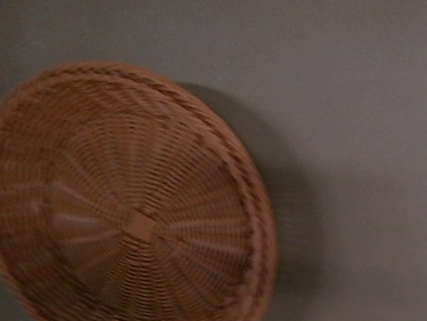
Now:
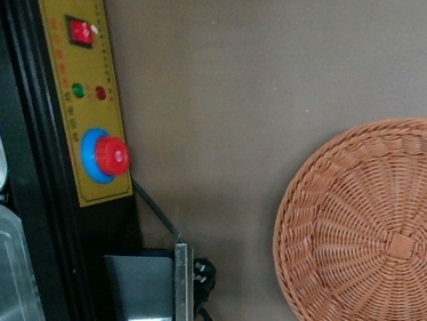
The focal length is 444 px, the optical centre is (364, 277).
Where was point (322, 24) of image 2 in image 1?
out of view
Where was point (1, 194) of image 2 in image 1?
out of view
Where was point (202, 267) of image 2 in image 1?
out of view
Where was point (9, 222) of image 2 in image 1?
out of view
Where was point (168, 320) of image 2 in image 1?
out of view
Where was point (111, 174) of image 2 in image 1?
out of view
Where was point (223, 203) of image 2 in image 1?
out of view
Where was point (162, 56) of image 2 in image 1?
out of view
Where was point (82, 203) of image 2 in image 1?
out of view
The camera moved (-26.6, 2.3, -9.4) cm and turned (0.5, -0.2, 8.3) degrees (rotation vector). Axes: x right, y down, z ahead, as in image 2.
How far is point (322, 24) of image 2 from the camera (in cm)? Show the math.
In image 1: out of view, so can't triangulate
Depth ≈ 48.1 cm
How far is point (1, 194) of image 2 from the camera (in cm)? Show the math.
In image 1: out of view, so can't triangulate
Depth ≈ 44.8 cm
